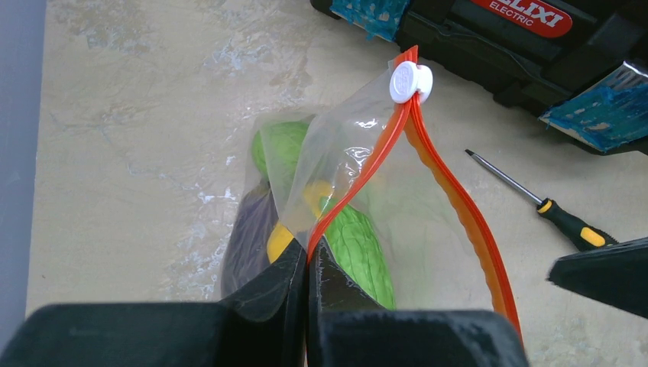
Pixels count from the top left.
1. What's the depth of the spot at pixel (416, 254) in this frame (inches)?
I'd say 14.0 inches.
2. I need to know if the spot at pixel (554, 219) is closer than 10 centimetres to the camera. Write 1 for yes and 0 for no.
0
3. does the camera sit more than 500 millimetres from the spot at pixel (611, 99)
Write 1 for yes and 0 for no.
0
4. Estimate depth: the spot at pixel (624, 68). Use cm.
Roughly 22.5 centimetres.
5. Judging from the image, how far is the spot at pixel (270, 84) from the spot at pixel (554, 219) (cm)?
About 34.0 centimetres.
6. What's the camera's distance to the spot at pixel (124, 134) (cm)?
I'd estimate 36.6 centimetres.
